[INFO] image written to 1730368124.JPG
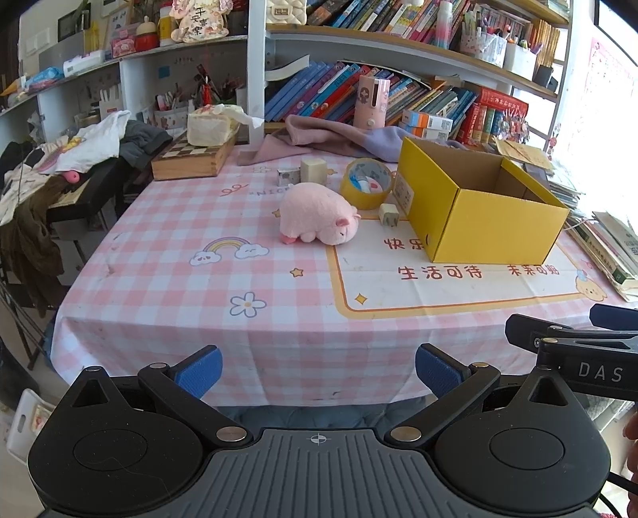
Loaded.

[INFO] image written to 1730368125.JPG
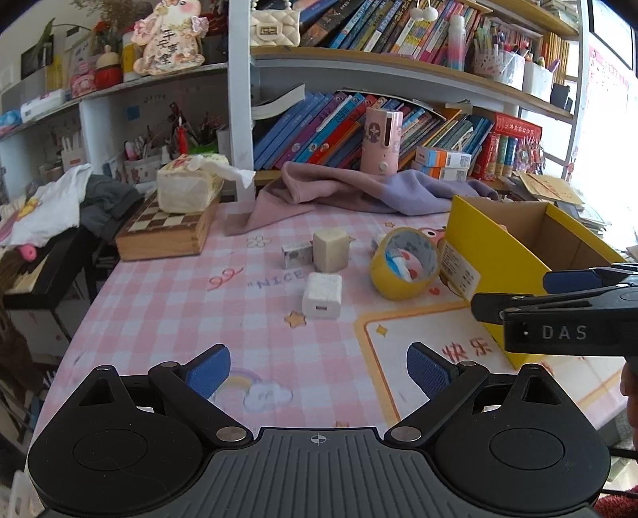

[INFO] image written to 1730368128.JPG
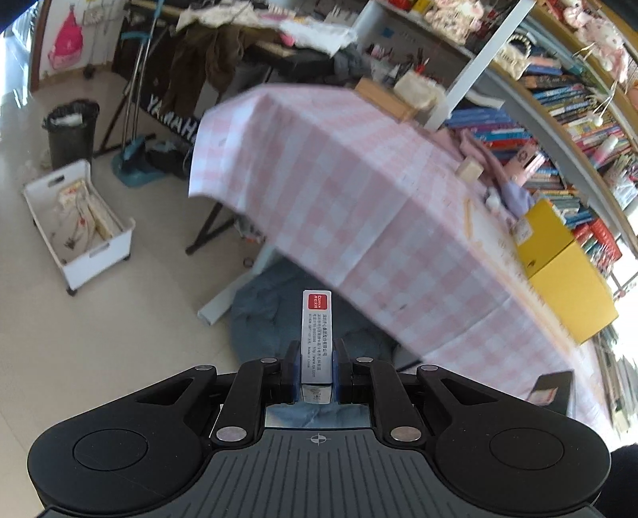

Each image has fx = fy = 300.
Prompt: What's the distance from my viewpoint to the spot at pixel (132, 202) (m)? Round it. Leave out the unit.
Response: 1.02

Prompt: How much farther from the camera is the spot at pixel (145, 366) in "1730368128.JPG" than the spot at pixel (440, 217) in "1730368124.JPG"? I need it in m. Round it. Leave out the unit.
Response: 0.35

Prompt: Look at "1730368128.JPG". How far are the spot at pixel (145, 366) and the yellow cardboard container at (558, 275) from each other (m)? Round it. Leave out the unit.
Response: 1.01

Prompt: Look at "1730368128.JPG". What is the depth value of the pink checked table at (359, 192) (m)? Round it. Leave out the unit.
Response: 0.39

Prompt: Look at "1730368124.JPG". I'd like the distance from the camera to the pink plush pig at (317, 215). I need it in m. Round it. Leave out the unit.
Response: 0.38

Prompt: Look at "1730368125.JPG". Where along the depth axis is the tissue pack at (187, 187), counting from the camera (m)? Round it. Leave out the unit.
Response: 0.42

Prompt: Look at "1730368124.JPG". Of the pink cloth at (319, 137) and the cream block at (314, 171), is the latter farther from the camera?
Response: no

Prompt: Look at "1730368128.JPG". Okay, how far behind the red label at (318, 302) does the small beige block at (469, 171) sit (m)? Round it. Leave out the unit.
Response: 0.43

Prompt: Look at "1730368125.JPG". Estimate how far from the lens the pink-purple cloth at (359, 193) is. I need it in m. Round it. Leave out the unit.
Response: 0.58

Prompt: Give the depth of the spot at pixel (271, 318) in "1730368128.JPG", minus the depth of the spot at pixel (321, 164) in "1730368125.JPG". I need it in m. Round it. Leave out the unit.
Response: 0.26

